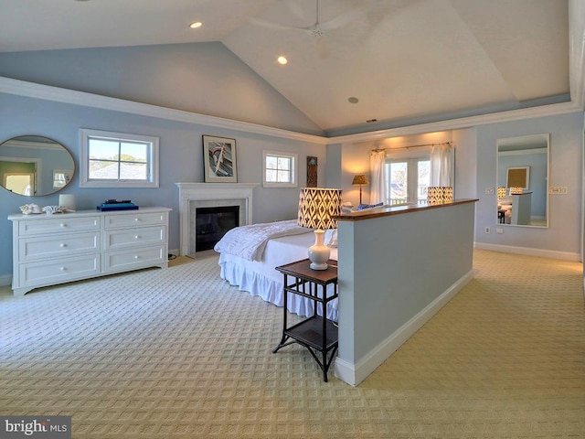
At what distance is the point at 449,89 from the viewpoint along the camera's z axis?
211 inches

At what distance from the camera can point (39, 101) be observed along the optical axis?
3811 mm

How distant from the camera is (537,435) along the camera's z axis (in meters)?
1.47

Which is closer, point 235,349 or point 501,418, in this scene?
point 501,418

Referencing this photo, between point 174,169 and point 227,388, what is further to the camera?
point 174,169

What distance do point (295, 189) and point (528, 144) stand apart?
14.8 ft

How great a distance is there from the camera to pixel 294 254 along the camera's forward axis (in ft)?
9.65

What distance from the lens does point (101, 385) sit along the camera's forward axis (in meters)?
1.84

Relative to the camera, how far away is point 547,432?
1.49 m

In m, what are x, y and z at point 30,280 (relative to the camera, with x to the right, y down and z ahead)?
(-2.93, 0.68, 3.36)

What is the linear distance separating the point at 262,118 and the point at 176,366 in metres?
5.43

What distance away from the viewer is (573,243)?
16.0ft

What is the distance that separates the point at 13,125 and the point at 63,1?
177cm

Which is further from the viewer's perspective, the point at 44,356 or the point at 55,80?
the point at 55,80

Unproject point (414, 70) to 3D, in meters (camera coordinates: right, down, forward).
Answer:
(2.08, -2.54, 5.13)

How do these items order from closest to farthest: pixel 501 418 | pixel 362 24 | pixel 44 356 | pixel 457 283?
1. pixel 501 418
2. pixel 44 356
3. pixel 457 283
4. pixel 362 24

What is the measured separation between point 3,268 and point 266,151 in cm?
462

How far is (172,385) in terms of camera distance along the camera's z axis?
185cm

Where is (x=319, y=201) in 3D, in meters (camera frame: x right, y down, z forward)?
(0.19, -0.12, 2.09)

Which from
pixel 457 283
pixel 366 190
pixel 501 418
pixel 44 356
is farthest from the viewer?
pixel 366 190

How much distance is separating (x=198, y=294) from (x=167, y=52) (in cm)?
404

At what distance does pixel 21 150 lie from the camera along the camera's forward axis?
12.1 ft

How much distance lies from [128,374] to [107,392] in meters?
0.18
